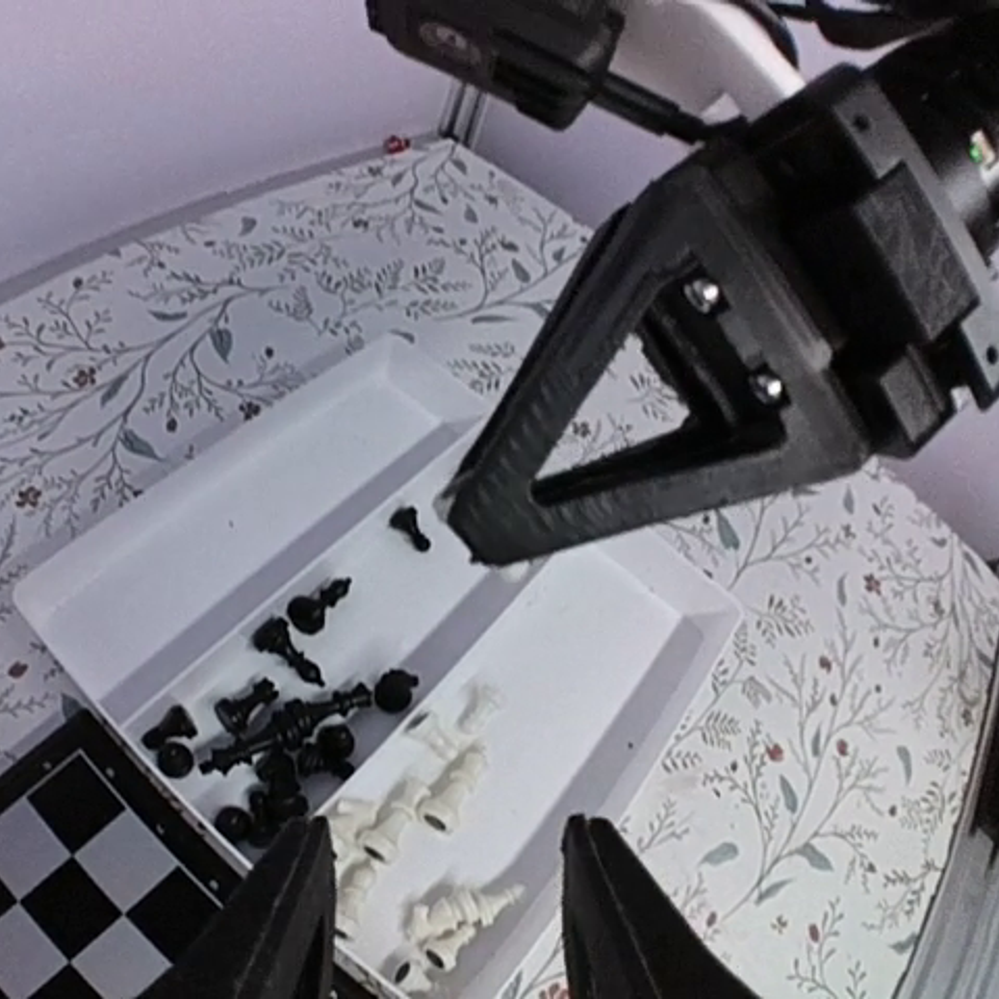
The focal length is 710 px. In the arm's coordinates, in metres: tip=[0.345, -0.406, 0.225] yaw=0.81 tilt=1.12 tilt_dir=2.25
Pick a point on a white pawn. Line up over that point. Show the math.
White pawn: at (442, 810)
Spot straight below the gripper: (317, 918)
Gap right in the picture ~ 0.049 m
Gap up in the picture ~ 0.049 m
Picture right, in the arm's axes = (cos(yaw), sin(yaw)) = (cos(0.81), sin(0.81)) = (0.689, 0.724)
Picture up, in the arm's axes = (-sin(yaw), cos(yaw)) = (-0.724, 0.689)
Move = gap right * picture right + gap up * picture up = 0.049 * (0.689, 0.724) + 0.049 * (-0.724, 0.689) = (-0.002, 0.069) m
Target = tip + move = (0.345, -0.406) + (-0.002, 0.069) = (0.343, -0.337) m
Length of the move = sqrt((-0.002)**2 + 0.069**2) = 0.069 m
Already lined up (within 0.02 m)? 0.069 >= 0.02, so no
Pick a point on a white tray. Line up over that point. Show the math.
White tray: at (600, 639)
Spot straight below the gripper: (317, 918)
Gap right in the picture ~ 0.140 m
Gap up in the picture ~ 0.147 m
Picture right, in the arm's axes = (cos(yaw), sin(yaw)) = (cos(0.81), sin(0.81)) = (0.689, 0.724)
Picture up, in the arm's axes = (-sin(yaw), cos(yaw)) = (-0.724, 0.689)
Move = gap right * picture right + gap up * picture up = 0.140 * (0.689, 0.724) + 0.147 * (-0.724, 0.689) = (-0.010, 0.203) m
Target = tip + move = (0.345, -0.406) + (-0.010, 0.203) = (0.335, -0.203) m
Length of the move = sqrt((-0.010)**2 + 0.203**2) = 0.203 m
Already lined up (within 0.02 m)? 0.203 >= 0.02, so no
